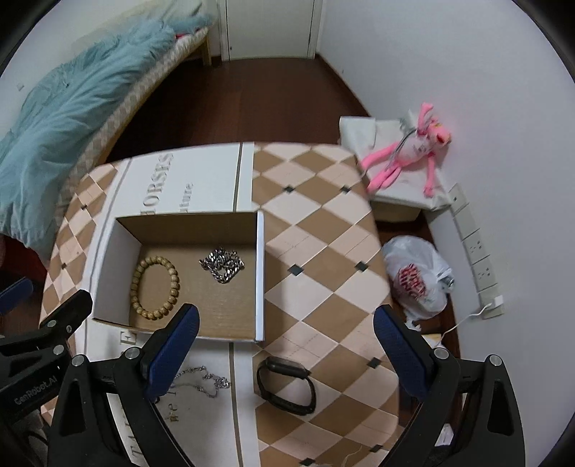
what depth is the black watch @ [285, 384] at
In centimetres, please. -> 20.3
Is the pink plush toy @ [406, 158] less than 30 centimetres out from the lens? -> nope
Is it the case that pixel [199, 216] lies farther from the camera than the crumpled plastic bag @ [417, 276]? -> nope
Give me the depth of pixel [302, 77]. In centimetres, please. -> 140.0
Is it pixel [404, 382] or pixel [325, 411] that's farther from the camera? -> pixel [325, 411]
